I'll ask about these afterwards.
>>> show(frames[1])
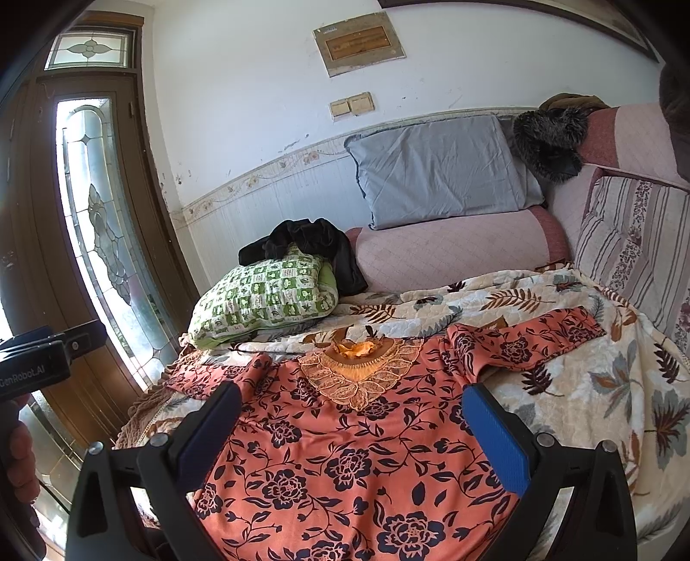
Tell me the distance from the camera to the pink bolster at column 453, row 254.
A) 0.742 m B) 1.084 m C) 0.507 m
A
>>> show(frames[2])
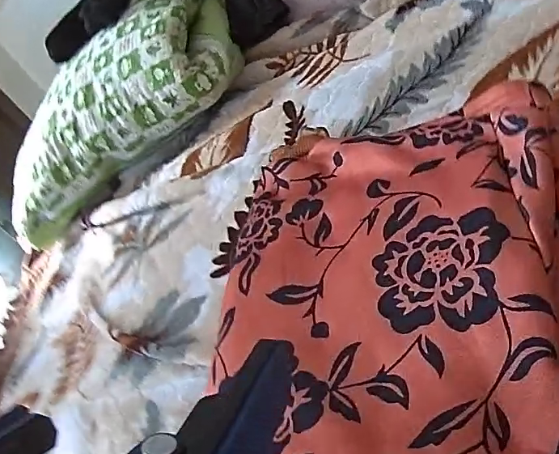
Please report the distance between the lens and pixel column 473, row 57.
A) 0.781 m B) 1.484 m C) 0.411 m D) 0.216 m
C
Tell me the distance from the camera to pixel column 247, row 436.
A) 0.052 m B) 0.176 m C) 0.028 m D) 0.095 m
D
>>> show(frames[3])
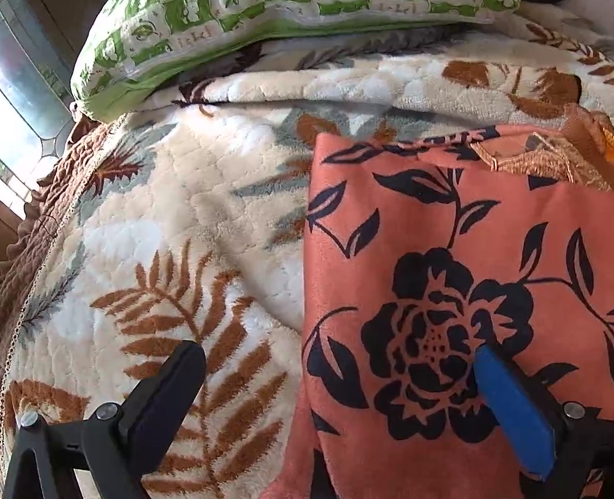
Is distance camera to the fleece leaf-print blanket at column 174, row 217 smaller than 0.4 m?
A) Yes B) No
A
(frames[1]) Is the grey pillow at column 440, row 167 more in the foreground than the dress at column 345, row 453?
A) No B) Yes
A
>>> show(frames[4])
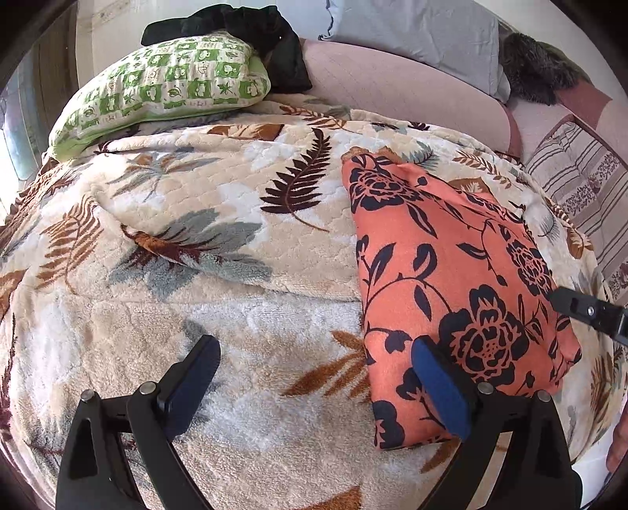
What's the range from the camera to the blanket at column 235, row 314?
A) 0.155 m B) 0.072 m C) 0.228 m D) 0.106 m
A
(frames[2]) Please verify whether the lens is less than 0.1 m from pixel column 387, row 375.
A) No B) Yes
A
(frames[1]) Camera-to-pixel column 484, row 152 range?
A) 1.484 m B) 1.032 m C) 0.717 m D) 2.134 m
C
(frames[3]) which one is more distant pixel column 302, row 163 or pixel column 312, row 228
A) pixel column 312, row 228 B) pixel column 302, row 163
B
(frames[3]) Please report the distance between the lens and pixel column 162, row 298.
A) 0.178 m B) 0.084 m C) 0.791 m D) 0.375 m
A
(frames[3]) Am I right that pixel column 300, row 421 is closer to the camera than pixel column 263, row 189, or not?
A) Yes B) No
A
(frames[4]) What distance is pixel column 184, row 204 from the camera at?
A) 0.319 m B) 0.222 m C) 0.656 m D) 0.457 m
B
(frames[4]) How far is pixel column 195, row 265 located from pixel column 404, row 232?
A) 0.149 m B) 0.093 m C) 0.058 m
A
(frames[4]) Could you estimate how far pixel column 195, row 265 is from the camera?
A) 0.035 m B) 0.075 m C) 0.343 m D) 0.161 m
D
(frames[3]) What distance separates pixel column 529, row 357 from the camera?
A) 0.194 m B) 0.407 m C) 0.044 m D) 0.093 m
D
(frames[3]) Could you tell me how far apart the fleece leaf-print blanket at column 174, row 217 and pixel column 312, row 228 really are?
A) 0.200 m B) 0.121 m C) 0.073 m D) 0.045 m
B
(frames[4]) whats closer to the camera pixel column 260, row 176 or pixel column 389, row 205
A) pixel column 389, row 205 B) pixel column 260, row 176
A
